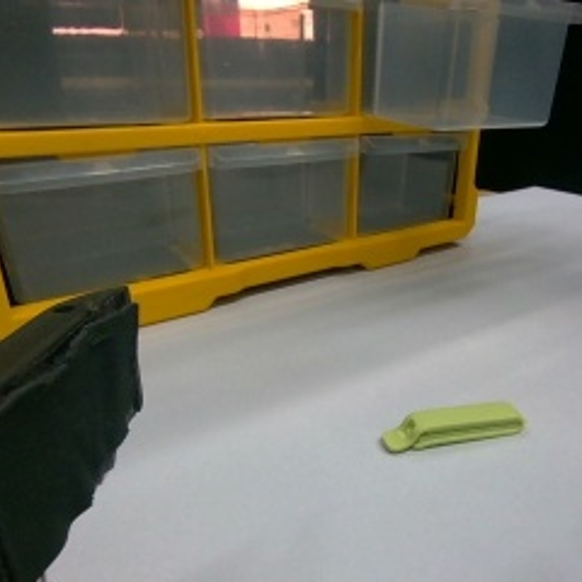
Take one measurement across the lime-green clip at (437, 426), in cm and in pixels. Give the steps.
Actual size ≈ 6.1 cm
Endpoints: (385, 435), (517, 414)
Apparent size = √((517 - 385)² + (435 - 414)²) = 134 px
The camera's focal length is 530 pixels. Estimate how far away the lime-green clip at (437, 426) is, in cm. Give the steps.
Distance = focal length · actual size / apparent size = 530 · 6.1 / 134 = 24.1 cm
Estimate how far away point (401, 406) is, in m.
0.257
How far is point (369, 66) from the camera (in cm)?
37.7
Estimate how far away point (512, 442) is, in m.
0.234
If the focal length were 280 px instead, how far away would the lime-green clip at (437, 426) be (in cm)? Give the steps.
Distance = focal length · actual size / apparent size = 280 · 6.1 / 134 = 12.7 cm
